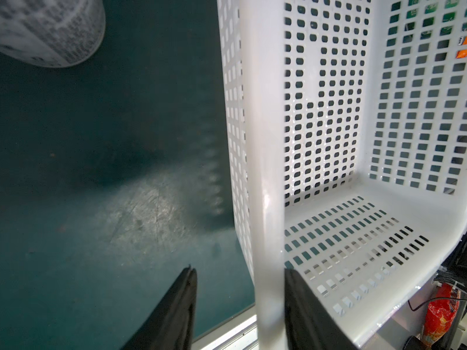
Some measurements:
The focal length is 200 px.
[request] What left-right shift would put the TCP in line with the basket at pixel (x=266, y=181)? [cm]
[reply] Right by 0.8 cm
[request] vertical gripper-frame offset to the basket at pixel (x=266, y=181)? [cm]
[reply] Up by 5.7 cm
